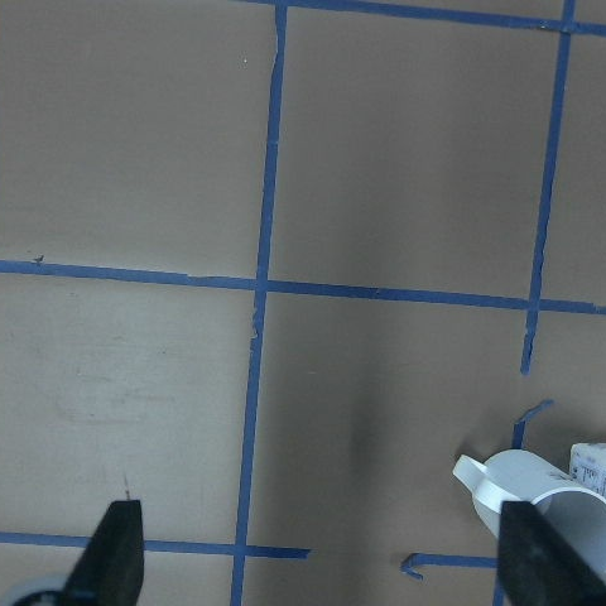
> The cup located at (580, 514): nearer than 0.71 m to the end effector's fingertips? (Y/N)
Y.
